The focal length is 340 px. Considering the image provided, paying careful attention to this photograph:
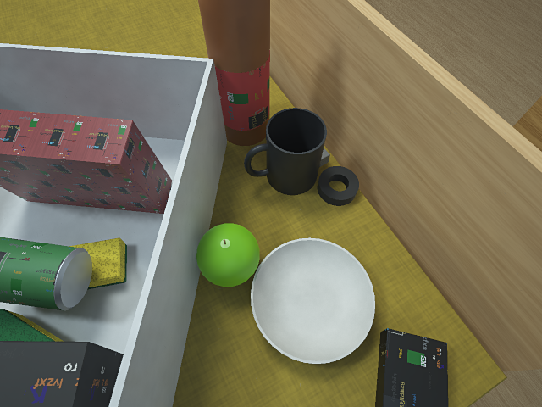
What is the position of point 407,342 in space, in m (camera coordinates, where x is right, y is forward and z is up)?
(0.165, 0.405, -0.167)

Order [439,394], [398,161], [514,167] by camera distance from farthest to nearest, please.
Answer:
1. [398,161]
2. [439,394]
3. [514,167]

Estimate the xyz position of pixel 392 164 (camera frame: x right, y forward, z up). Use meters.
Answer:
(0.183, 0.506, 0.058)

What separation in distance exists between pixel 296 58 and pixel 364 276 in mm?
420

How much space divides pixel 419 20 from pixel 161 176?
2262mm

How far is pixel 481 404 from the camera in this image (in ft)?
3.618

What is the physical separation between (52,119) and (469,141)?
473mm

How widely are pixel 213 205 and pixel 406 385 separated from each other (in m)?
0.351

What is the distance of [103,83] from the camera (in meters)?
0.493

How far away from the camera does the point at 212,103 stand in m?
0.458

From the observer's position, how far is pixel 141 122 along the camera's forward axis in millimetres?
560

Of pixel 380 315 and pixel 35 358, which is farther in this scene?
pixel 380 315

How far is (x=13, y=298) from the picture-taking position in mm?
373

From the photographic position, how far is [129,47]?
0.716 meters

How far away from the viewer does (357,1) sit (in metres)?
0.443

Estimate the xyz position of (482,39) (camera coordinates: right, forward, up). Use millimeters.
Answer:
(1282, 2035, 994)

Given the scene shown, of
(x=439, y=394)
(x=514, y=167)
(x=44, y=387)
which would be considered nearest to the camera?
(x=44, y=387)

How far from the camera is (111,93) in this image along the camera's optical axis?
50.9 cm

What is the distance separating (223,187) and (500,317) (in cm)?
42.9

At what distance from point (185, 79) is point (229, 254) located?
25.4 cm

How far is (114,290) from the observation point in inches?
18.14

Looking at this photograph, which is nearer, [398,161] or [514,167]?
[514,167]
